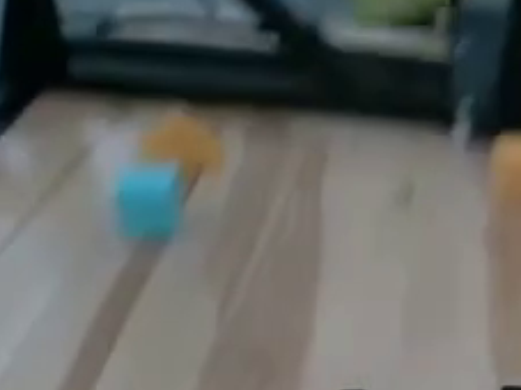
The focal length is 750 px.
Query: Not the length, the width: how wide is the light blue block at (148, 191) (centimetres)?
Result: It measures about 3.4 centimeters.
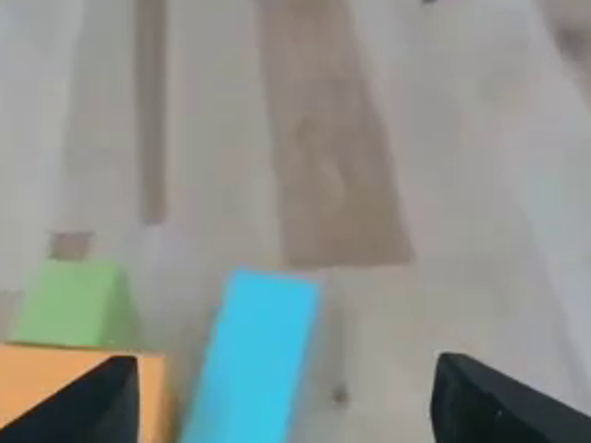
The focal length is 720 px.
Query: Not the length, the width: how wide is the green block at (75, 308) (centimetres)?
Result: It measures about 3.4 centimeters.
